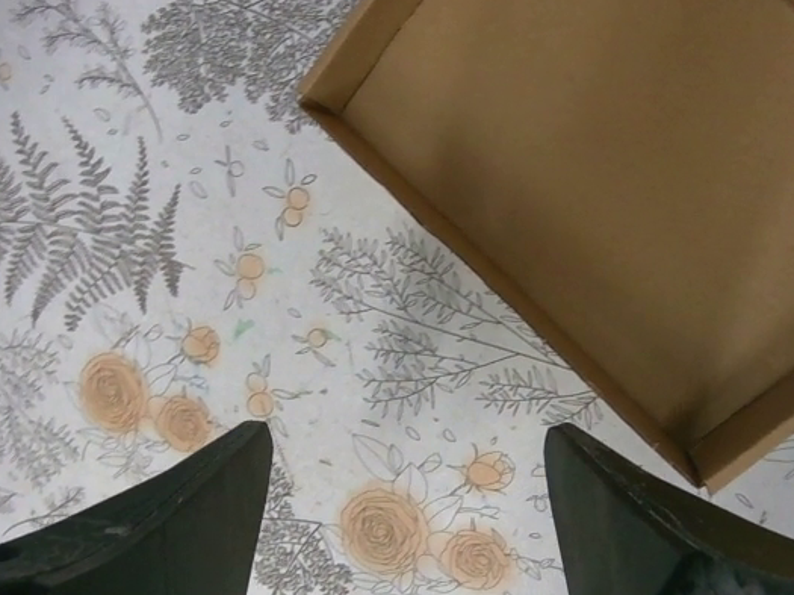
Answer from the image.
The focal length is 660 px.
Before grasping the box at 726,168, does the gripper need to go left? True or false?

false

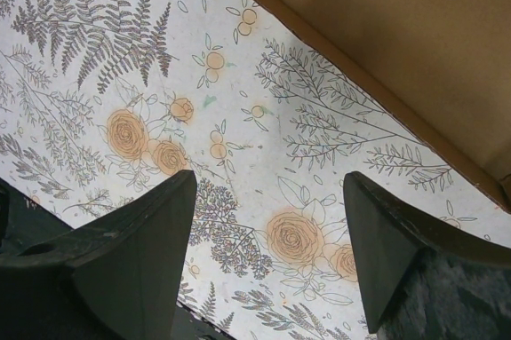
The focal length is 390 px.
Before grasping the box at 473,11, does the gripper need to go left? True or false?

false

